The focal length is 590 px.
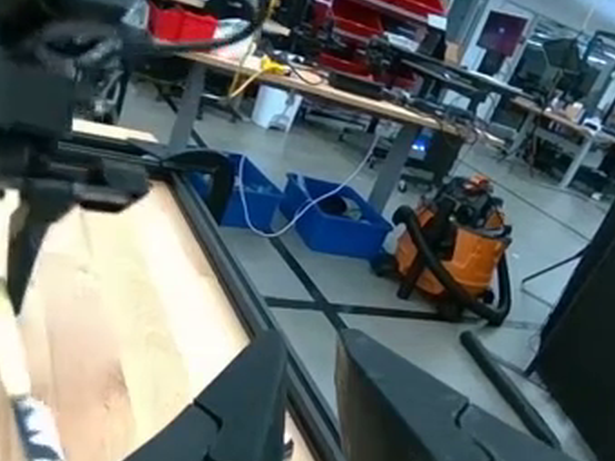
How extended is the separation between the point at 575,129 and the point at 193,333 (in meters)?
5.219

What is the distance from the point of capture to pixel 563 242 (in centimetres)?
427.7

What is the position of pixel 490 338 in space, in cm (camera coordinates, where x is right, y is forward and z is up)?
(80.5, 268.8, -48.4)

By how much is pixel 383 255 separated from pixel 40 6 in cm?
277.1

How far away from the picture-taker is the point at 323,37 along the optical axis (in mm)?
3029

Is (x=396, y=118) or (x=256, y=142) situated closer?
(x=396, y=118)

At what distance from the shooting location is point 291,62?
105.18 inches

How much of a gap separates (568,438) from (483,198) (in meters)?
1.053

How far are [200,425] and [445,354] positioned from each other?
2.479 meters

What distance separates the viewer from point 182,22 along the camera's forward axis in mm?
2239

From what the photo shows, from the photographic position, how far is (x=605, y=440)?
2091 millimetres

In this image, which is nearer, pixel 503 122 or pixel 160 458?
pixel 160 458

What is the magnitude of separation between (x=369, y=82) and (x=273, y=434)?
2.951 metres

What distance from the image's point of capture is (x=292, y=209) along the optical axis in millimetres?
3048

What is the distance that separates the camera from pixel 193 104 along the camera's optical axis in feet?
8.571

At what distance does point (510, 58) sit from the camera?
16.954ft

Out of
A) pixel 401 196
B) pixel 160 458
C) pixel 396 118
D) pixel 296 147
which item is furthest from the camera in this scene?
pixel 296 147

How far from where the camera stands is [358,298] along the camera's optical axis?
2.611 metres

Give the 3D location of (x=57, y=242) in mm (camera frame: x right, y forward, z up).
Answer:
(-223, 501, -10)

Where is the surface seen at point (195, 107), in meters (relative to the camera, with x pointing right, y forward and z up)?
(-0.517, 2.640, 0.553)

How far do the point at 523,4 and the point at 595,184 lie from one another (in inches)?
64.76

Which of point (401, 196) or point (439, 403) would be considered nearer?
point (439, 403)

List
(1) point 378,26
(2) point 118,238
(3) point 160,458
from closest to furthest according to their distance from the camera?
(3) point 160,458
(2) point 118,238
(1) point 378,26
